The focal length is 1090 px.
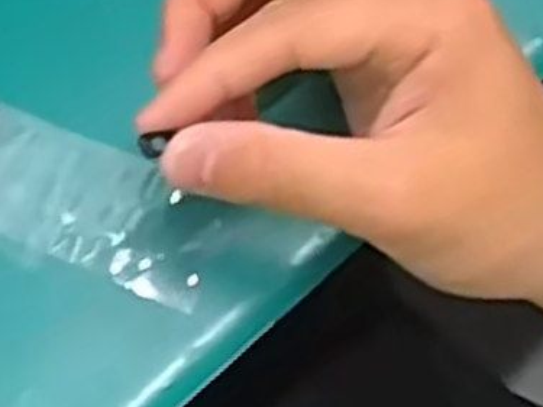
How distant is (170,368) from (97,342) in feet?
0.08

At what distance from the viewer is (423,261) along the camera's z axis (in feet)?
0.95

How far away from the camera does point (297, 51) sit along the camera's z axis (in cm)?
27.2

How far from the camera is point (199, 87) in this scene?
275 mm

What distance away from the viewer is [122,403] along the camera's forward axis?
12.76 inches

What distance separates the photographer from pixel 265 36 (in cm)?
27.1

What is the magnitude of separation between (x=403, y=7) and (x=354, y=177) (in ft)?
0.14

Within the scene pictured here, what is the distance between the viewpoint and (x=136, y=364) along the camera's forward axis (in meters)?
0.33

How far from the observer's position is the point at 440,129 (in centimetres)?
27.6

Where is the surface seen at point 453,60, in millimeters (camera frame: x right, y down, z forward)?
(46, -36, 273)

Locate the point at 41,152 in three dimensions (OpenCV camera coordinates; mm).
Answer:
(-73, -16, 340)

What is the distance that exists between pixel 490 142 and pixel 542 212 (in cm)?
2.5

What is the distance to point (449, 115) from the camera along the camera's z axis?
275 mm

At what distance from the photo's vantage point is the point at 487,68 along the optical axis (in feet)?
0.91

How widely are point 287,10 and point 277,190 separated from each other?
0.148 ft

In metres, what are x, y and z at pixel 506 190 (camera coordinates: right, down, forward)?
(0.061, -0.003, 0.284)
